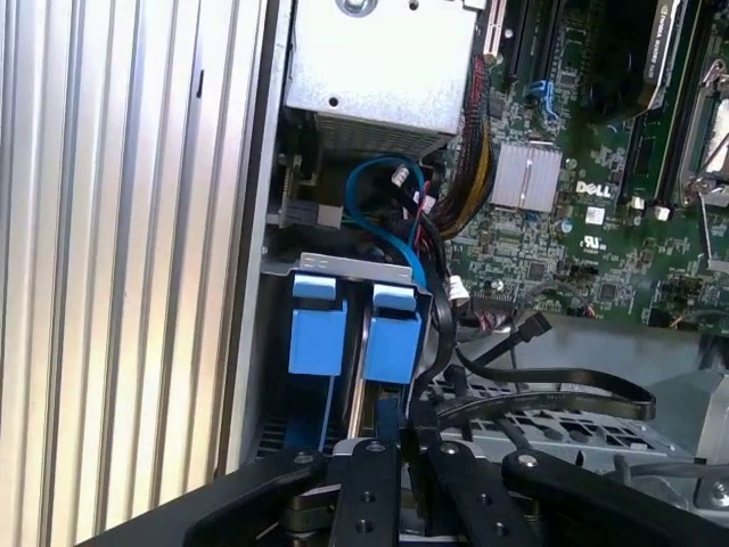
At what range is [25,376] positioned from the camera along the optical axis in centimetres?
31.9

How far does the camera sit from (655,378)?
1.178 ft

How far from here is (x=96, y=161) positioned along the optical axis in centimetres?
30.4

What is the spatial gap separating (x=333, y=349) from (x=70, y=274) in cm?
23.8

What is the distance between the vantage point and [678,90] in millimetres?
291

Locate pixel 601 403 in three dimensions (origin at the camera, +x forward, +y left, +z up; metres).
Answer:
(0.187, -0.099, -0.053)

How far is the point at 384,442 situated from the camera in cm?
11.9

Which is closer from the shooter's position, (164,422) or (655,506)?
(655,506)

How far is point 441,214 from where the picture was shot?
0.824ft

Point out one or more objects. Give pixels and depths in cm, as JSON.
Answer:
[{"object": "perforated cage", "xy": [547, 427], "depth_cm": 27.7}]

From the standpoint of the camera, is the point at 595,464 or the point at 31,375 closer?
the point at 595,464

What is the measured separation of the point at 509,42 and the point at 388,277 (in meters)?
0.21

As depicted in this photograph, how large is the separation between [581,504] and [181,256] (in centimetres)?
29.3

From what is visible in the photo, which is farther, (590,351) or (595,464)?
(590,351)

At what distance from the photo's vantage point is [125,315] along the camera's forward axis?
0.32m

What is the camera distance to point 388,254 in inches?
9.11

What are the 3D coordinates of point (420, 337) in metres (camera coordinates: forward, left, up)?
(0.184, -0.023, -0.024)

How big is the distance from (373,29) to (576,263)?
240 mm
